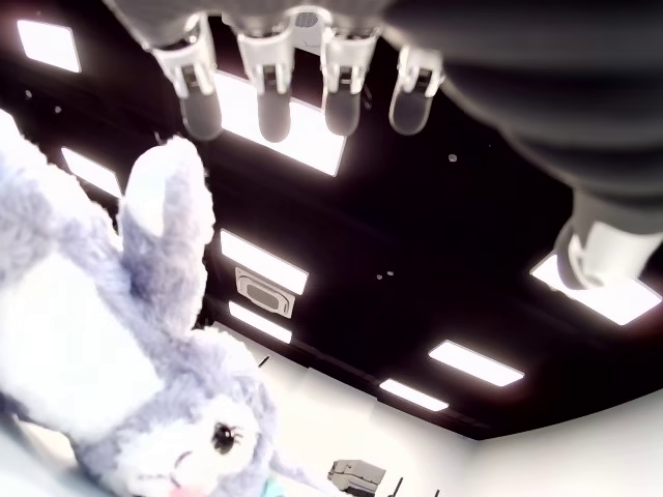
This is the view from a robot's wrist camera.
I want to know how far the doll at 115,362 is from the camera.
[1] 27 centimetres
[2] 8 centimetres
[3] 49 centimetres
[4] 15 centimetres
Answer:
4
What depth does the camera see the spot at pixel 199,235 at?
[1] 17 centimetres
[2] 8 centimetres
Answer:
1
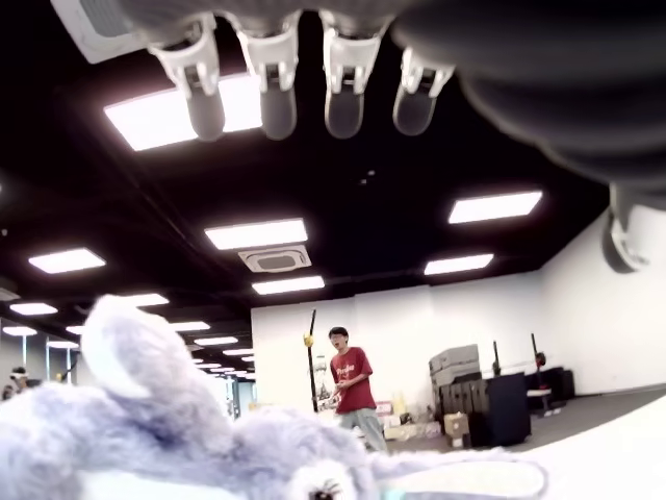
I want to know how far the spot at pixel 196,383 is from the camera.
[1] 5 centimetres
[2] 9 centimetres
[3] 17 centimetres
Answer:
3
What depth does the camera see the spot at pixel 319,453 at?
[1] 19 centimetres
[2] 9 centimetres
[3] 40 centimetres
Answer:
1
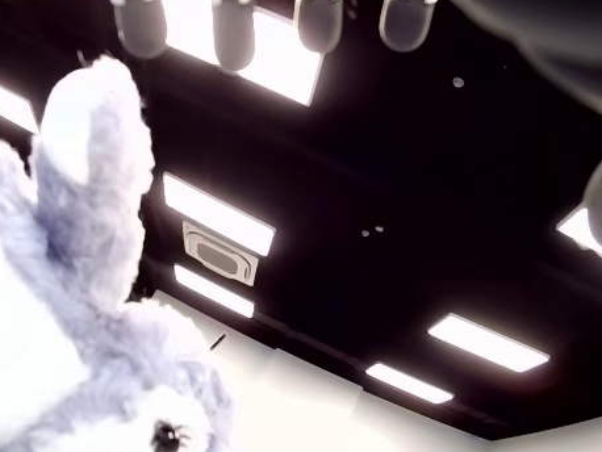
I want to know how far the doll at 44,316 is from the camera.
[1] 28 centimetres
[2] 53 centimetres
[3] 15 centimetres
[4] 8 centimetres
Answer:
3
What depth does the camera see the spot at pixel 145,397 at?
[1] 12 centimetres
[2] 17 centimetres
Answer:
2
